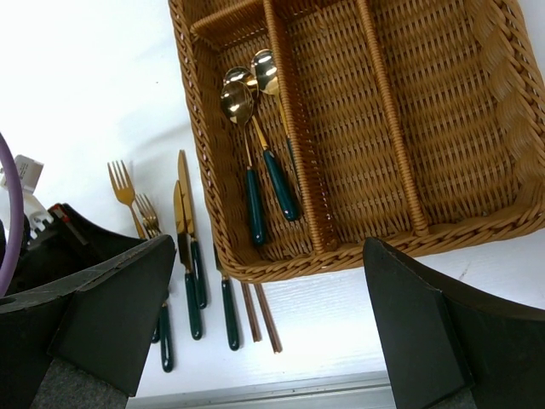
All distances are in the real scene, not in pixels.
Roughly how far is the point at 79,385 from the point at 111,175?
1.394 feet

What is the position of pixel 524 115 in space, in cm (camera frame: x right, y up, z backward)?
(18.5, 6.5, -24.9)

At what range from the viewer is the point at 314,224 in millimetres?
295

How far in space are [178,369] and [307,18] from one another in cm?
44.2

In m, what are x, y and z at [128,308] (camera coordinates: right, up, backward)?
(-0.049, -0.034, -0.107)

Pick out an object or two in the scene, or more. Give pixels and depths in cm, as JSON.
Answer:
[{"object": "spoons", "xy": [255, 206], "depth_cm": 36.3}, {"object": "tray", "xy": [511, 214], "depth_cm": 25.3}, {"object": "forks", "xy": [126, 190], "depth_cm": 44.8}]

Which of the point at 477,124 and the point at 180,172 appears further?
the point at 180,172

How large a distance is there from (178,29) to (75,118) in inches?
9.65

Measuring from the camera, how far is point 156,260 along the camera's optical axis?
0.429ft

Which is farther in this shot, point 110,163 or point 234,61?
point 110,163

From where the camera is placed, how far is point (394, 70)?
12.79 inches

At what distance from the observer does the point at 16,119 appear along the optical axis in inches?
20.99

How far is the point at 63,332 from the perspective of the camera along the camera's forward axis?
3.00 inches

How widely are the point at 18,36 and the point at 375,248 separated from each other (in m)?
0.674

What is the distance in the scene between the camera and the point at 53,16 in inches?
19.97

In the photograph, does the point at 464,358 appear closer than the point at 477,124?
Yes

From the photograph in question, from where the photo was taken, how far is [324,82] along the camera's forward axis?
0.350 m

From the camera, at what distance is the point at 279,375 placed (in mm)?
371
